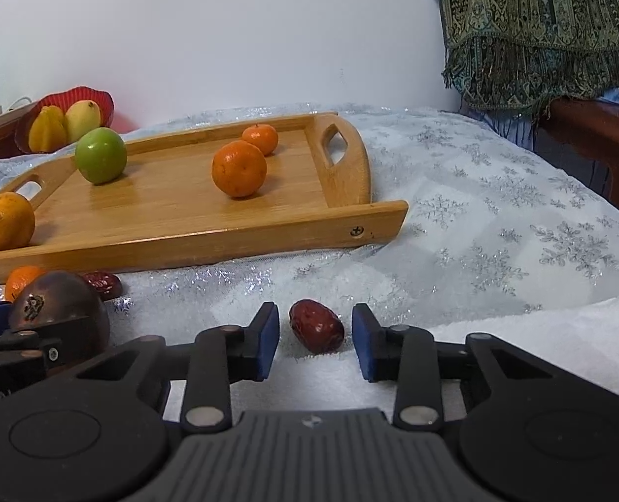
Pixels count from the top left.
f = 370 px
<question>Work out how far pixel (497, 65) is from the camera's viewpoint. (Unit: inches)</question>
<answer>about 21.5 in</answer>
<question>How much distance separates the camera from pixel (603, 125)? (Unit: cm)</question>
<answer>about 42.5 cm</answer>
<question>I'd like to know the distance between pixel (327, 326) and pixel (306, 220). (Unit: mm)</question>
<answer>about 70 mm</answer>
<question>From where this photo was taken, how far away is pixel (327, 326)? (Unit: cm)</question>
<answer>about 16.1 cm</answer>
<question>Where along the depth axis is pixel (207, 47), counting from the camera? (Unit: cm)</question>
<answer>about 65.2 cm</answer>
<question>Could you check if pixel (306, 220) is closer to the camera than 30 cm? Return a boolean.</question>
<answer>true</answer>
